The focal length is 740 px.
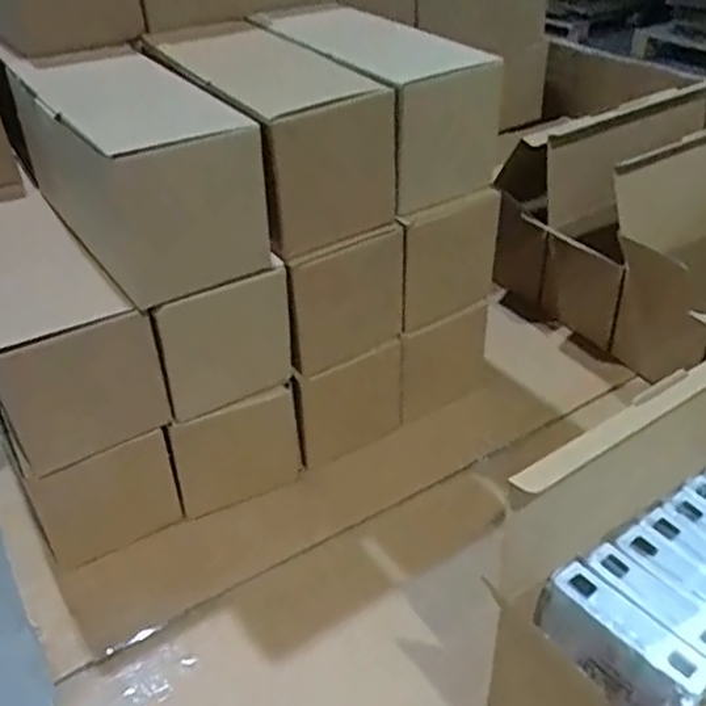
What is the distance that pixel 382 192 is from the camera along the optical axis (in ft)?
1.67

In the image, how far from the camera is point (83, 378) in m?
0.45

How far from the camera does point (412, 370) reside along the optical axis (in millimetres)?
610

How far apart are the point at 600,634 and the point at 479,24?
674mm

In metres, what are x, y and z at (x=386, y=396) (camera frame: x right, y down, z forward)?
(0.028, 0.036, 0.606)

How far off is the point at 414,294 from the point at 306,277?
109 mm

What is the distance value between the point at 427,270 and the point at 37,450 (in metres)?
0.31

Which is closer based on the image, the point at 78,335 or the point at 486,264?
the point at 78,335

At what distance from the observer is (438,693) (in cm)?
44.4

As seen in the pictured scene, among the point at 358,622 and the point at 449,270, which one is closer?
the point at 358,622

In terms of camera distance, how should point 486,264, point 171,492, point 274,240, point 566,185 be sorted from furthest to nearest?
point 566,185 > point 486,264 > point 171,492 > point 274,240

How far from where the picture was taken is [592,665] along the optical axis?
392 millimetres

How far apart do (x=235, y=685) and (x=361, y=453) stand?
0.690ft

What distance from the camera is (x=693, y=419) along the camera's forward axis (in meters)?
0.42

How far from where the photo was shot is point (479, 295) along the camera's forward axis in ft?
2.02

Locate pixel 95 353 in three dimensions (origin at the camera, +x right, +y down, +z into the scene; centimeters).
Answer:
(-15.7, 0.0, 44.7)

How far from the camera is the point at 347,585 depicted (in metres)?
0.53

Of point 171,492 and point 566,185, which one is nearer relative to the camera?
point 171,492

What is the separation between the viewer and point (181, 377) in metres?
0.56

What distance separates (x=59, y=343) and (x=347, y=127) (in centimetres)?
21.8

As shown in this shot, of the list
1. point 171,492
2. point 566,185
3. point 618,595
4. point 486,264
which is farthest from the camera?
point 566,185

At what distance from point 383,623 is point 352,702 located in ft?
0.18

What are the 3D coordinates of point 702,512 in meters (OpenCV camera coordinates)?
(0.207, 0.094, 0.435)
